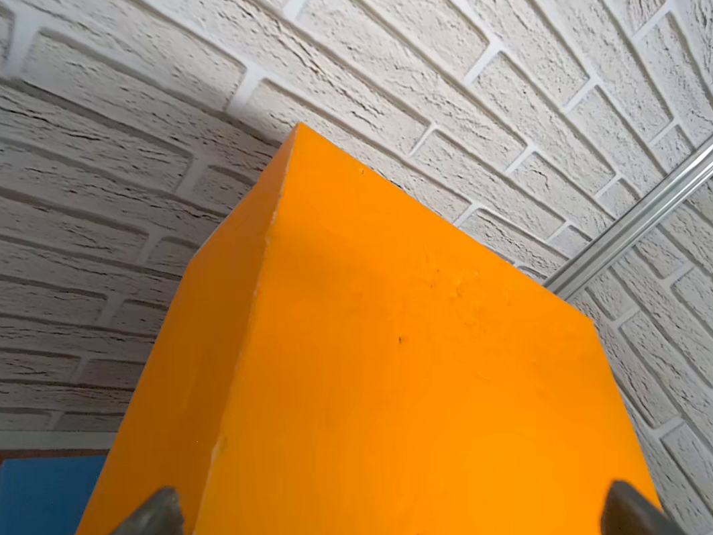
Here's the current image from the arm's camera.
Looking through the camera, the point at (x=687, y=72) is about 49.5 centimeters away.
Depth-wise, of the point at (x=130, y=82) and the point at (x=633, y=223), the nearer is the point at (x=130, y=82).
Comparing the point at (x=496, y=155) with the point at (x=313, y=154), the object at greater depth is the point at (x=496, y=155).
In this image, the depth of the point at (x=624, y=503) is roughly 8.3 centimeters.
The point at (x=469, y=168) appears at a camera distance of 51.1 centimeters.
